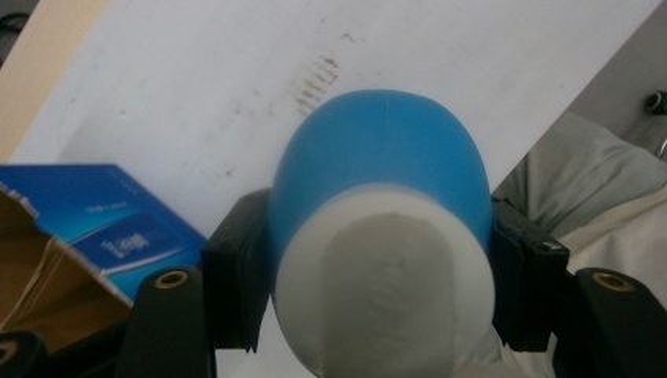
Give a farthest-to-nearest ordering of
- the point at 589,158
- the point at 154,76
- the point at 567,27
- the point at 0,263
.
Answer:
the point at 589,158 → the point at 154,76 → the point at 567,27 → the point at 0,263

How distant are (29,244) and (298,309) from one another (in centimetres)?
44.4

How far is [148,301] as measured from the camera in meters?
0.065

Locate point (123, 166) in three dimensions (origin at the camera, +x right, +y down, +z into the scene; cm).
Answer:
(-26.8, -2.9, 43.2)

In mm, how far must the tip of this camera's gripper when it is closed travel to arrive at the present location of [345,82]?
309

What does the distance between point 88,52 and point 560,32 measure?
55.3cm

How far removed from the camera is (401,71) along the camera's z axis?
387mm

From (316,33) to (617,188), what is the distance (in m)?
0.459

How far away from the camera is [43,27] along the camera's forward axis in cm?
42.5

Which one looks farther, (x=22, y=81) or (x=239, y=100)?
(x=22, y=81)

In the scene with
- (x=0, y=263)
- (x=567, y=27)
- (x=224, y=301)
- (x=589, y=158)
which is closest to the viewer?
(x=224, y=301)

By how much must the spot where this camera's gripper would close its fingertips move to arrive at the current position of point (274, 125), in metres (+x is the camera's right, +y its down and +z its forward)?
(-0.080, -0.084, 0.293)

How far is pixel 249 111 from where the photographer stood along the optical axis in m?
0.408

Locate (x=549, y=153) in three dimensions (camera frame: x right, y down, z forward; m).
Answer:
(0.319, -0.053, 0.502)

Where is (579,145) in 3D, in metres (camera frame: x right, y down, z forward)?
(0.352, -0.062, 0.485)

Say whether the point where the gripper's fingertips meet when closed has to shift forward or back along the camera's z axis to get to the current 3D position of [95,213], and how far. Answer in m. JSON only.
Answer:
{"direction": "forward", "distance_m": 0.214}

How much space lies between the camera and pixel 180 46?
40.8cm

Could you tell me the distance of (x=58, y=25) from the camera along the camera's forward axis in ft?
1.384

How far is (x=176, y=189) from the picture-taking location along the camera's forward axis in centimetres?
42.8

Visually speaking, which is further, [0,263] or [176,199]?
[176,199]

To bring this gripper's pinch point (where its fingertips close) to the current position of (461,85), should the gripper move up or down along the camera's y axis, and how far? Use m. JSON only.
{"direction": "up", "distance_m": 0.124}

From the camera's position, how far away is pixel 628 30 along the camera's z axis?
0.360m

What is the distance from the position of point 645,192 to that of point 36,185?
2.304 feet

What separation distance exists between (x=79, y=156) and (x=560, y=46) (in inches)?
23.22

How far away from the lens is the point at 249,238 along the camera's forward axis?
8.0 cm

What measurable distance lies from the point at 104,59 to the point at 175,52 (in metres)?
0.094

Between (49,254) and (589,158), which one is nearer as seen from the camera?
(49,254)
